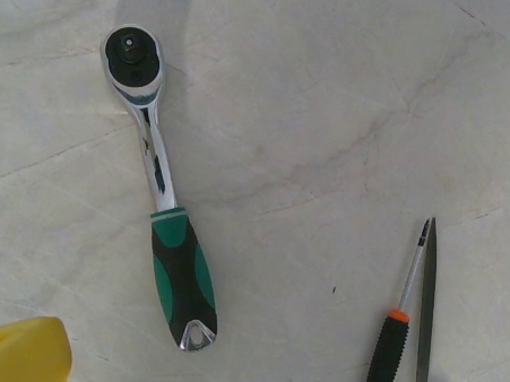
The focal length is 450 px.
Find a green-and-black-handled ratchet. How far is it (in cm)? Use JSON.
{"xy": [132, 60], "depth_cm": 20.0}
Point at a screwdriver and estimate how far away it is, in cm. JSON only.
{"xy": [394, 331], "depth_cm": 22.4}
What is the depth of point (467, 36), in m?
0.25
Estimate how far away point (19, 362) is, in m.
0.08
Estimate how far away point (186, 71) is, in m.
0.22
